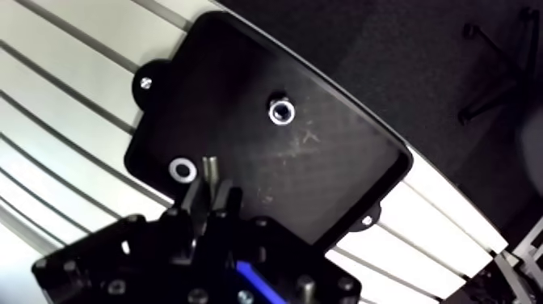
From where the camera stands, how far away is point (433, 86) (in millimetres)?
1145

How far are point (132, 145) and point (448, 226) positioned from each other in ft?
1.049

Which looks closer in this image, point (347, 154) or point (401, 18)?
point (347, 154)

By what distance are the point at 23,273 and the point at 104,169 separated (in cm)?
29.0

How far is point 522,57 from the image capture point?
1032 millimetres

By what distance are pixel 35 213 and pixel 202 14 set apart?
0.306 meters

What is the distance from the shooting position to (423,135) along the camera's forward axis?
1.256 m

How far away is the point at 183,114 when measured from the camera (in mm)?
232

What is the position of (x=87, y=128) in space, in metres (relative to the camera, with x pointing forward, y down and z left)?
(0.241, -0.029, 0.161)

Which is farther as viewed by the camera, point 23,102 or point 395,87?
point 395,87

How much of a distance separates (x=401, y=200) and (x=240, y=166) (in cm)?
15.2

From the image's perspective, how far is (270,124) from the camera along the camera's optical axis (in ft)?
0.771

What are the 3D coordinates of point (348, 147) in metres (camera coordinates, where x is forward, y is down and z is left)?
(0.243, -0.010, -0.064)

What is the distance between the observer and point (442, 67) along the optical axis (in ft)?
3.623

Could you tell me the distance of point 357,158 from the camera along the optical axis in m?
0.248

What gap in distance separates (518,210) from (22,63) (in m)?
2.212

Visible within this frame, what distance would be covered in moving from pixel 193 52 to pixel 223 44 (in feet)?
0.075

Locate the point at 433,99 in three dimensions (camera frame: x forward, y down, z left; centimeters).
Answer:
(117.3, -26.3, -70.7)

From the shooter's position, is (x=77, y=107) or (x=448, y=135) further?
(x=448, y=135)

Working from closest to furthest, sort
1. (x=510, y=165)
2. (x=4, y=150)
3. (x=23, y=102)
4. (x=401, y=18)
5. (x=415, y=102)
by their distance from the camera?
(x=23, y=102)
(x=4, y=150)
(x=401, y=18)
(x=415, y=102)
(x=510, y=165)

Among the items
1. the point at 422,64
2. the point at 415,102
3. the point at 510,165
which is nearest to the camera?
the point at 422,64

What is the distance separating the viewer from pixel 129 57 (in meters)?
0.213

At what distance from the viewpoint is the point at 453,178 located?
4.432 feet
